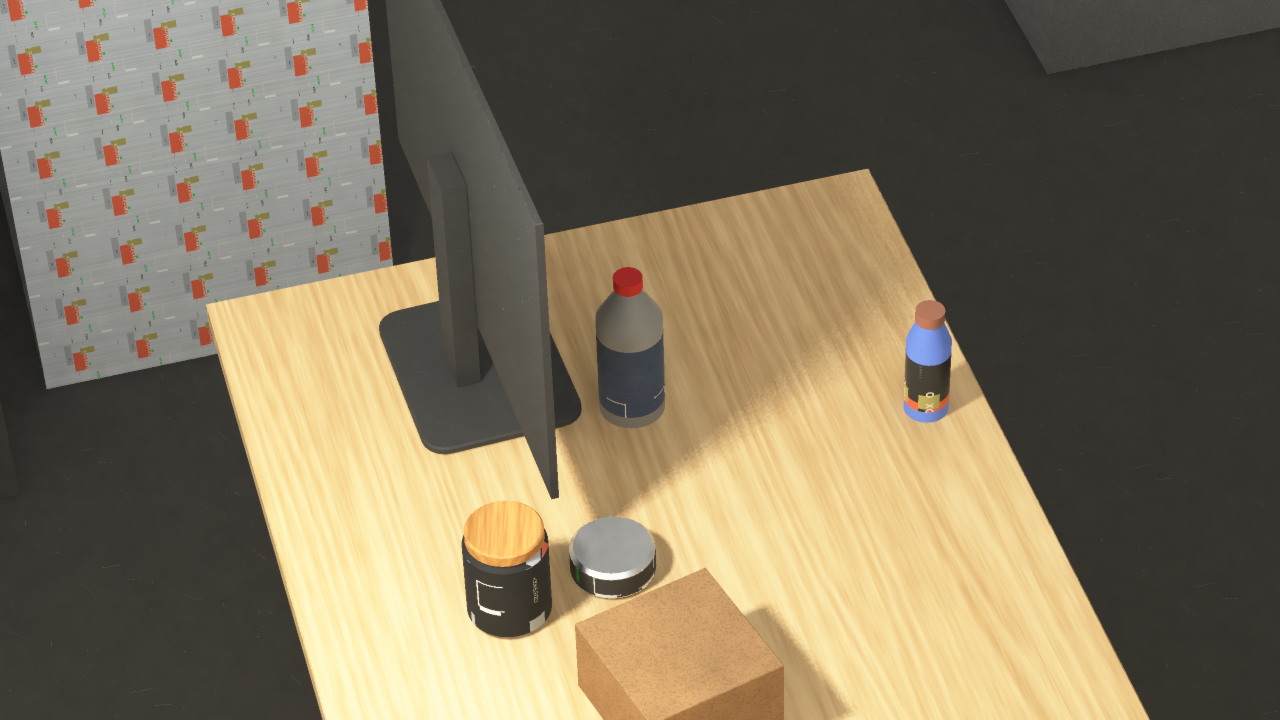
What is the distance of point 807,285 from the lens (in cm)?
379.7

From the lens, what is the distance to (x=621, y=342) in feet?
11.693

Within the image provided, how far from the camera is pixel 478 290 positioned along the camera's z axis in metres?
3.579

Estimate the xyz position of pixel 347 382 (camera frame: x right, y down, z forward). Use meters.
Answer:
(-0.305, 0.023, 3.706)

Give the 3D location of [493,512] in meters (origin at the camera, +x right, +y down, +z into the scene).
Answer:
(-0.140, 0.146, 3.405)

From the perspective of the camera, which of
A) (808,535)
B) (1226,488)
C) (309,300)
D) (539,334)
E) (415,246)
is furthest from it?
(415,246)

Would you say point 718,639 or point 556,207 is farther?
point 556,207

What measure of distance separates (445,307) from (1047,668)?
725mm

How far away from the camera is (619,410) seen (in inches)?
142.98

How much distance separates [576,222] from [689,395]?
1.170 meters

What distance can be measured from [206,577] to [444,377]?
783 millimetres

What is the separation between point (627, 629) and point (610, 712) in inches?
3.17

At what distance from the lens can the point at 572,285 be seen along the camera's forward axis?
3.806 meters

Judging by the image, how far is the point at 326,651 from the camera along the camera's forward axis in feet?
11.269

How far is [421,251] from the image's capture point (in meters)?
4.784

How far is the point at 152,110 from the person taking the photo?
4.347 metres

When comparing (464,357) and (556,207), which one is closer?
(464,357)
